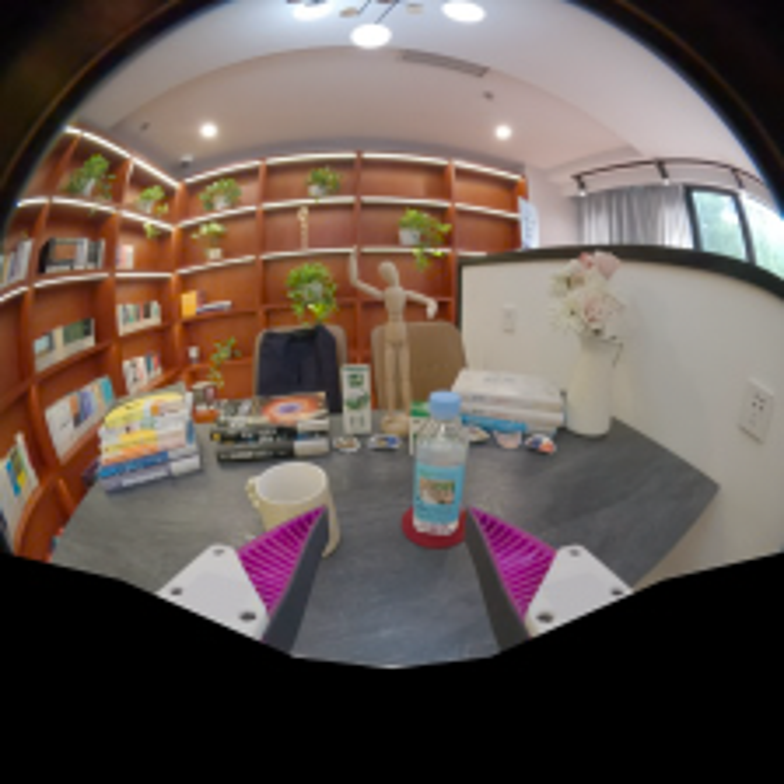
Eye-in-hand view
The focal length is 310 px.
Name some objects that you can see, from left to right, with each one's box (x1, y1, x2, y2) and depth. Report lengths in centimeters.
green potted plant: [192, 220, 228, 259], 194.1 cm
green potted plant: [200, 178, 242, 210], 180.9 cm
green potted plant: [206, 336, 242, 388], 234.4 cm
book: [217, 392, 329, 427], 58.5 cm
white mug: [245, 462, 340, 556], 33.1 cm
dark jacket: [256, 326, 343, 413], 112.2 cm
green potted plant: [287, 262, 340, 322], 221.3 cm
green potted plant: [308, 168, 340, 200], 195.3 cm
small white box: [340, 364, 371, 434], 56.2 cm
wooden mannequin figure: [350, 248, 438, 438], 61.7 cm
beige chair: [371, 322, 466, 406], 122.6 cm
green potted plant: [399, 206, 452, 270], 221.1 cm
clear plastic water bottle: [413, 392, 469, 536], 29.3 cm
book: [452, 368, 564, 413], 59.3 cm
white flower vase: [567, 336, 620, 438], 52.2 cm

